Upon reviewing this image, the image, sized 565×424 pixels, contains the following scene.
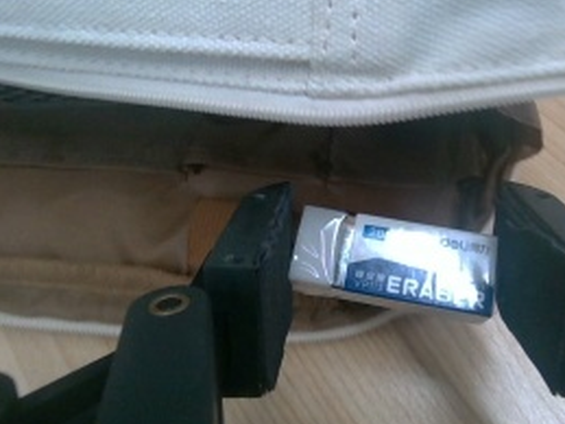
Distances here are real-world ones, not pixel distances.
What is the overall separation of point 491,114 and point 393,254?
0.071 meters

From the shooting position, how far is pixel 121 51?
9.4cm

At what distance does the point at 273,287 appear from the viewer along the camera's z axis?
78mm

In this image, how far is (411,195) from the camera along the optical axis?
13.5 centimetres

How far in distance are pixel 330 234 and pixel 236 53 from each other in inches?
1.40

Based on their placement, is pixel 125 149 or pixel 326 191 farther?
pixel 125 149

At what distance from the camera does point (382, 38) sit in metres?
0.073

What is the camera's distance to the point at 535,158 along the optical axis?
14.3 centimetres

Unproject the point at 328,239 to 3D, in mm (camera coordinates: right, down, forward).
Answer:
(8, 5, 85)

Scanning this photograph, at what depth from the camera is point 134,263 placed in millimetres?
150

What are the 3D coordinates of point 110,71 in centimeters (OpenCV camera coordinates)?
(-3.4, -2.8, 9.8)

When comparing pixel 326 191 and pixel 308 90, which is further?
pixel 326 191

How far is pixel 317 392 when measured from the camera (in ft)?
0.419

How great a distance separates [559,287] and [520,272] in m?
0.012

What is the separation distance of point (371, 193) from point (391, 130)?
0.021 metres

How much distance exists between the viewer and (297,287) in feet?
0.284

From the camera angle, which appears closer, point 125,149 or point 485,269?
point 485,269

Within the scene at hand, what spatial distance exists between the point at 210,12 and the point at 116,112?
0.330ft

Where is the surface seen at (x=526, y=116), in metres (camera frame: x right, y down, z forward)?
(0.067, -0.026, 0.121)

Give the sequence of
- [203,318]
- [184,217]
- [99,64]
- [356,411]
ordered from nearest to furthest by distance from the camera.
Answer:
[203,318] → [99,64] → [356,411] → [184,217]

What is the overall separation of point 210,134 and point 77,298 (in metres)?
0.063

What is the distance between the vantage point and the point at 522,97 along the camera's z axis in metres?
0.076

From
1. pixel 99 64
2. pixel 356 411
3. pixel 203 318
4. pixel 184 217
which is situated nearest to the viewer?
pixel 203 318
